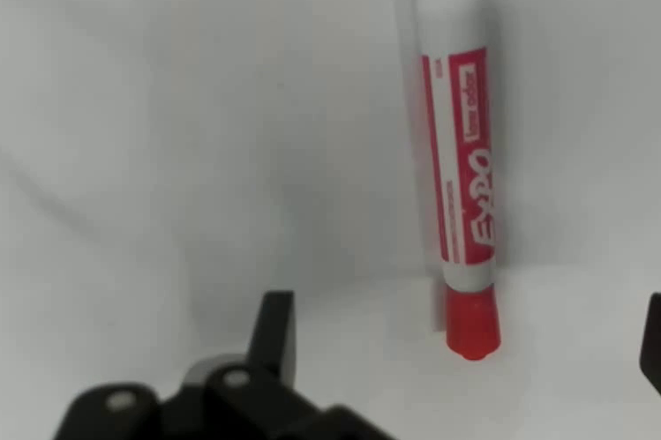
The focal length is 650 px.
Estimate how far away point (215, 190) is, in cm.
21.4
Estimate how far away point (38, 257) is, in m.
0.221
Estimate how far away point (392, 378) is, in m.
0.251
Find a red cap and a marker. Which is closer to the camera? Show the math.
Red cap: at (471, 308), depth ≈ 21.7 cm
Marker: at (448, 3), depth ≈ 18.9 cm
Depths: 18.9 < 21.7
Closer: marker
